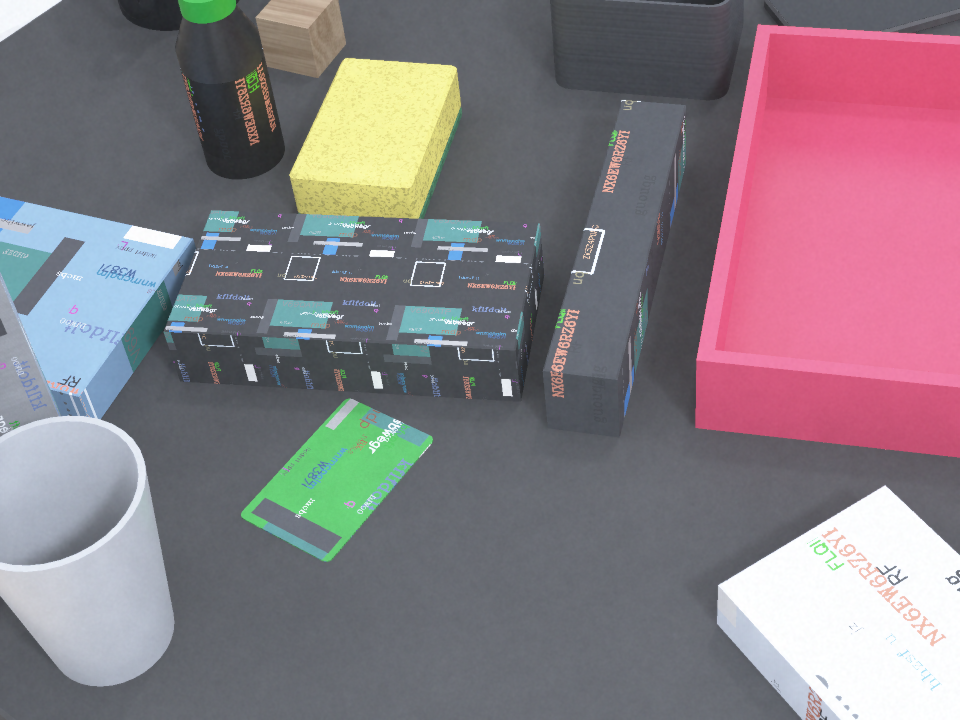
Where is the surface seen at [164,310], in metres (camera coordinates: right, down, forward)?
(-0.166, -0.026, 0.850)

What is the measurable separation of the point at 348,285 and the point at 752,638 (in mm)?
272

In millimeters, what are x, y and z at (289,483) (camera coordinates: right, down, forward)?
(-91, 59, 774)

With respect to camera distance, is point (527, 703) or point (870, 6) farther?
point (870, 6)

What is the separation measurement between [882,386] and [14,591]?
15.11 inches

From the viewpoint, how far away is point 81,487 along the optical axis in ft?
2.30

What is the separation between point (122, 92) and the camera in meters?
1.00

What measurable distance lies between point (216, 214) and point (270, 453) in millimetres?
144

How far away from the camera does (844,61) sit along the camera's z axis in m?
0.91

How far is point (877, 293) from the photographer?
82.2 centimetres

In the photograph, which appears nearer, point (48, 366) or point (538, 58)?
point (48, 366)

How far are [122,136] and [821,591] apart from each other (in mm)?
519

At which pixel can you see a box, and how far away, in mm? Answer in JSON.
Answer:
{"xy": [360, 304], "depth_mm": 799}

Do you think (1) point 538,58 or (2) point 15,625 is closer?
(2) point 15,625

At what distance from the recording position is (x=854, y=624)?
658mm

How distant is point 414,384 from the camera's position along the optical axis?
79.9 cm

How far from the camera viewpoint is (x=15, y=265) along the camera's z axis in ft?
2.82

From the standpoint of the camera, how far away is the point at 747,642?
2.226 feet
